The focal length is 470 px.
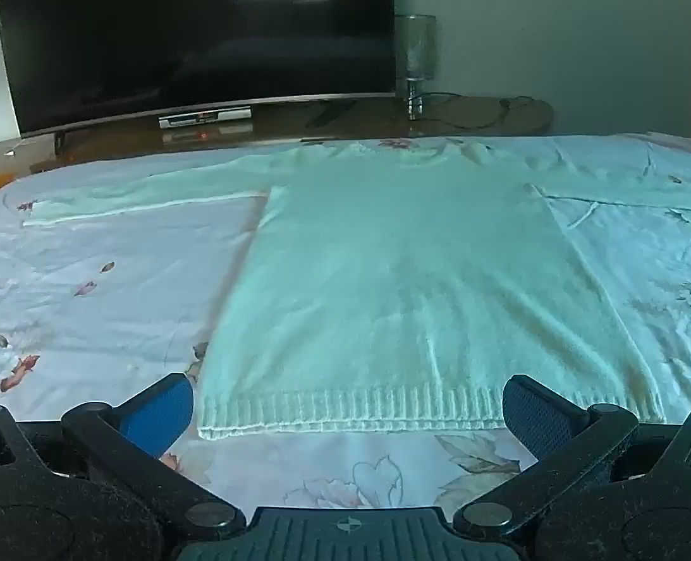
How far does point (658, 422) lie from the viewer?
0.903ft

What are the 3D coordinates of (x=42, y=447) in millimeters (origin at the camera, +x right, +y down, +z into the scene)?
(-65, 37, 83)

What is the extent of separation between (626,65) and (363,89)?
0.944m

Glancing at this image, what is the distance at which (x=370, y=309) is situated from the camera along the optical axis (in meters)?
0.403

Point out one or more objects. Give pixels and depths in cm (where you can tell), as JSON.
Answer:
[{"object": "white floral sheet", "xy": [34, 309], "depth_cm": 41.8}, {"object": "pale mint knitted sweater", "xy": [413, 283], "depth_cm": 43.3}, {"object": "wooden TV bench", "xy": [287, 129], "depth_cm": 115.2}, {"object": "glass lamp", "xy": [416, 62]}]

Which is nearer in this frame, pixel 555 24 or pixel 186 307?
pixel 186 307

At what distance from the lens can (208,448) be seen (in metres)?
0.290

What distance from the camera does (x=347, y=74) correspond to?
113.7cm

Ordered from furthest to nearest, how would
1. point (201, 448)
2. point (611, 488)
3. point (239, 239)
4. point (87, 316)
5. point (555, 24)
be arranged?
point (555, 24) > point (239, 239) > point (87, 316) > point (201, 448) > point (611, 488)

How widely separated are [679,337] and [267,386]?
357mm

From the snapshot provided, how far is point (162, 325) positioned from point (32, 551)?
0.373m

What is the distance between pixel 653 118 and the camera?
1377 millimetres

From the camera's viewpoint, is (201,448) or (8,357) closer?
(201,448)

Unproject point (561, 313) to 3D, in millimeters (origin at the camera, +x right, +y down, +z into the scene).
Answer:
(190, 30, 388)

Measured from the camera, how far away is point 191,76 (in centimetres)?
113.4

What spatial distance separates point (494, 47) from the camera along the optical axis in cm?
129.8

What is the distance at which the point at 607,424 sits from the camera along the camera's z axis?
85mm

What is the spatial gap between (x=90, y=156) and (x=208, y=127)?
347 millimetres
